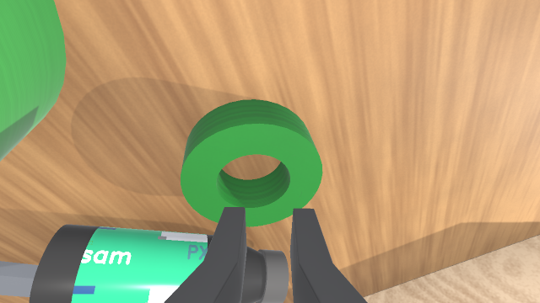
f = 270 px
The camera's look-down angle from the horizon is 51°.
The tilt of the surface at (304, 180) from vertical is 90°.
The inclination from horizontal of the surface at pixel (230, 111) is 90°.
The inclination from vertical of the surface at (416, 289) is 0°.
